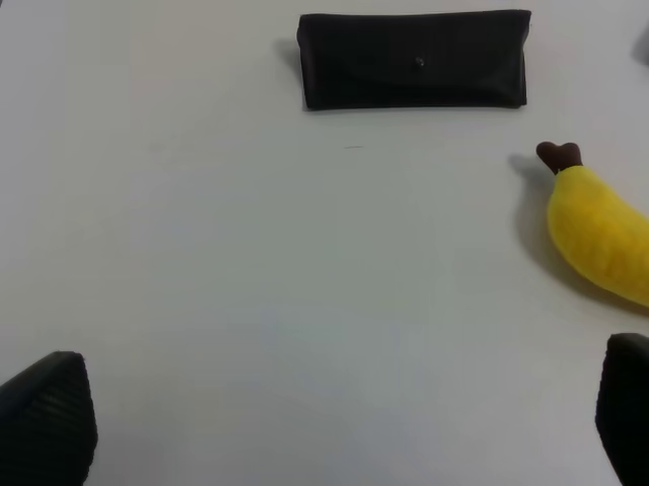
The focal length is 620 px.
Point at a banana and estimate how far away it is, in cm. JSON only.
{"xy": [598, 232], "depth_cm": 36.6}
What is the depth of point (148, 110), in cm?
47.2
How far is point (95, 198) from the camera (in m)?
0.432
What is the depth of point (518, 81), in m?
0.465
